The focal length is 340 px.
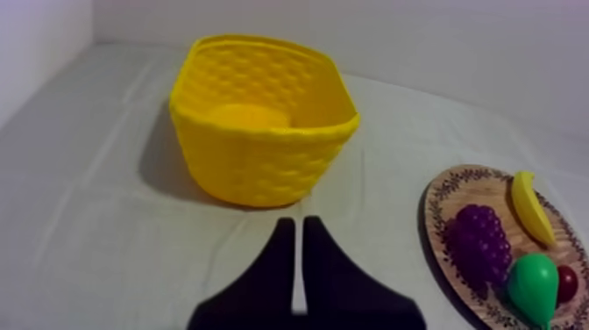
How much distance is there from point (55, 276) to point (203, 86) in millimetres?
314

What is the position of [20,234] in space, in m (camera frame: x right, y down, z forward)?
(-0.304, 0.074, 0.280)

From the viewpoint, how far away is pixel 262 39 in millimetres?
469

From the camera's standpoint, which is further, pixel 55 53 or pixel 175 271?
pixel 55 53

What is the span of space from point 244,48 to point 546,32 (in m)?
0.719

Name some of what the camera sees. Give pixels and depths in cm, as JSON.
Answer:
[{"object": "banana", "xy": [532, 206], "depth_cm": 41.5}, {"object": "yellow basket", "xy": [259, 118], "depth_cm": 50.4}]

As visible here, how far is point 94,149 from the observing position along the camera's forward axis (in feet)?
1.325

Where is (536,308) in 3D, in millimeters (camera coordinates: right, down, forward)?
(275, 159, 286)

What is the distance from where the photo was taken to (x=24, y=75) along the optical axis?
42.2cm

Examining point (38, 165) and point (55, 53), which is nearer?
point (38, 165)

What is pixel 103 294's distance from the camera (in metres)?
0.263

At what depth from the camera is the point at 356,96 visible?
641mm

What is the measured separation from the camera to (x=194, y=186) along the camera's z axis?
1.284ft

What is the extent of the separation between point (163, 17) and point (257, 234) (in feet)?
1.706

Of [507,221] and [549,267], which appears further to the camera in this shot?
[507,221]

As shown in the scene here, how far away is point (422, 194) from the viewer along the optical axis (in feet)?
1.493

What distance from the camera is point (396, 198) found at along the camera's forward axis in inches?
17.24

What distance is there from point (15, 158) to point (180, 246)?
294 millimetres
